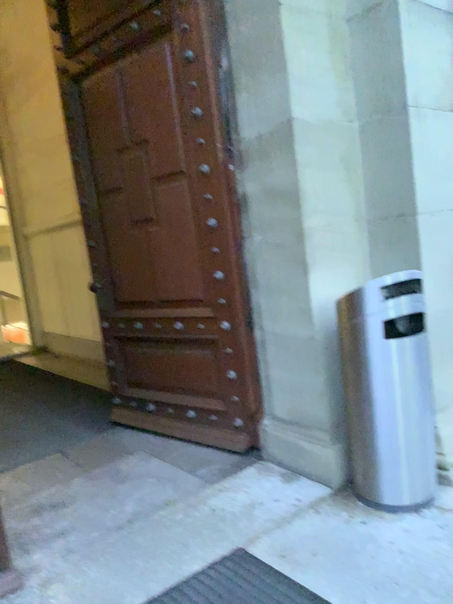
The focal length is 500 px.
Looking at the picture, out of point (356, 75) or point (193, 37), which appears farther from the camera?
point (193, 37)

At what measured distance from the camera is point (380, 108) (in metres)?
2.50

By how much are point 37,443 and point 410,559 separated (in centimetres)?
268

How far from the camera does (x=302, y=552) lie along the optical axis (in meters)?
2.00

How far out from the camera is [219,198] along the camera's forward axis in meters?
2.84

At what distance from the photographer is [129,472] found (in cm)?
294

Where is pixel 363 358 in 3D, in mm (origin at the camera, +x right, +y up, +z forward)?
(594, -273, 2164)

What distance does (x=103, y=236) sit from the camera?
12.0 feet

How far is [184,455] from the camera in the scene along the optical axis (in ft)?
10.2

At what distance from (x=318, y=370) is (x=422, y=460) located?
61cm

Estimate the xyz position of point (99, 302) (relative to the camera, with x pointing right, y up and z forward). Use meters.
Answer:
(-0.96, -0.05, 3.83)

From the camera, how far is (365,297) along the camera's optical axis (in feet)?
6.96

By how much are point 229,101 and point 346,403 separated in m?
1.69

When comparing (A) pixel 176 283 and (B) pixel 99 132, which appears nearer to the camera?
(A) pixel 176 283

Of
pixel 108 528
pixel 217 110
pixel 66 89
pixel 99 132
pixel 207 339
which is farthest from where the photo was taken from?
pixel 66 89

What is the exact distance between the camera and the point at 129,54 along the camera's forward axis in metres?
3.15

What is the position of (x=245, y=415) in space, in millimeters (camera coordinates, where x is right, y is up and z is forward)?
(119, -714, 2992)

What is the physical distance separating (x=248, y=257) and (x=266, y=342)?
0.48 m

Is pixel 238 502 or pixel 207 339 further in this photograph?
pixel 207 339

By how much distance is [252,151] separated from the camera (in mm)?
2600

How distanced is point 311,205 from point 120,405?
2.22m

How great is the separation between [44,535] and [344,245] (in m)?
2.00

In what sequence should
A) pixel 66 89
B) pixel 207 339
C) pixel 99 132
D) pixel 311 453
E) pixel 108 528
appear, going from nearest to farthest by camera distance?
1. pixel 108 528
2. pixel 311 453
3. pixel 207 339
4. pixel 99 132
5. pixel 66 89
